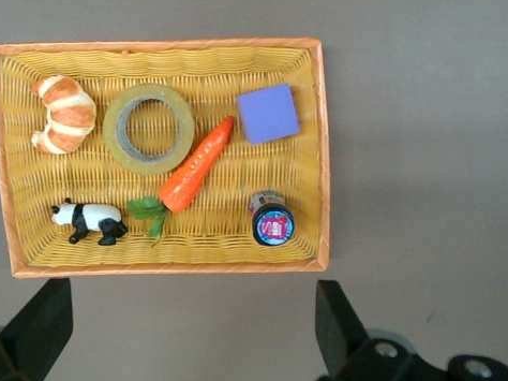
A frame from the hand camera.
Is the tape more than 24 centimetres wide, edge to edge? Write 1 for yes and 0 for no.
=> 0
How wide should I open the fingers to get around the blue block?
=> 6.4 centimetres
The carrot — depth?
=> 52.5 centimetres
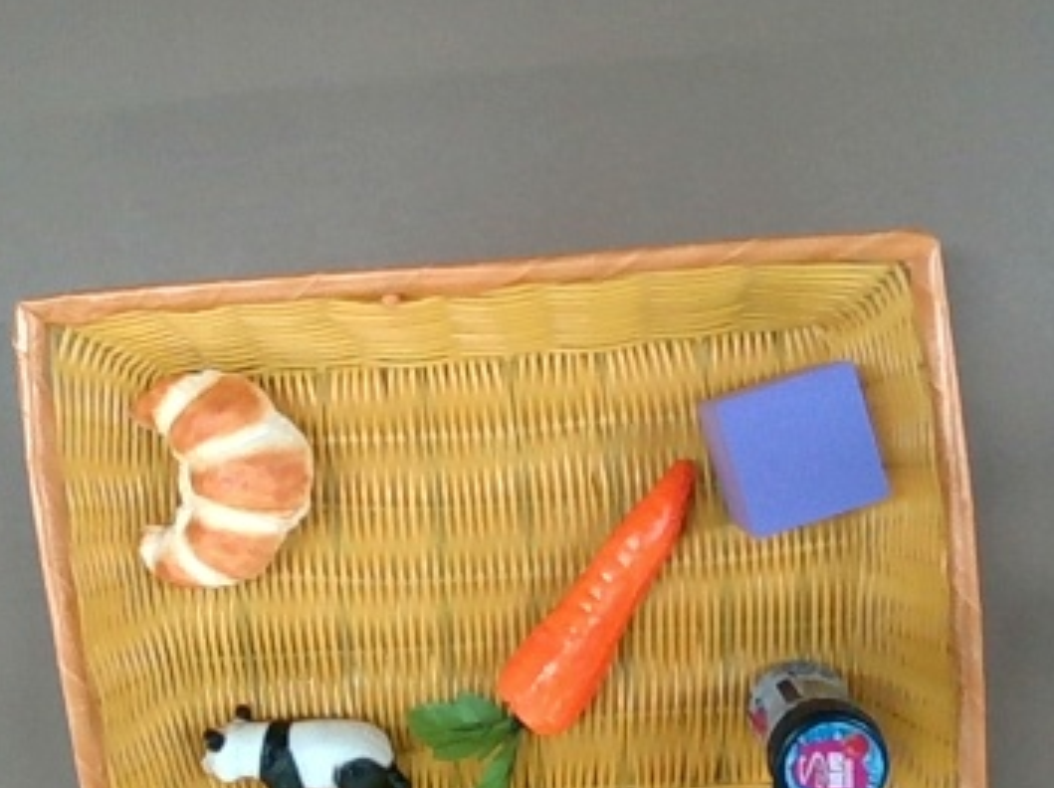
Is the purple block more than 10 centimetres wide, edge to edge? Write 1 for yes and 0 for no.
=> 0
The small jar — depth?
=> 47.4 centimetres
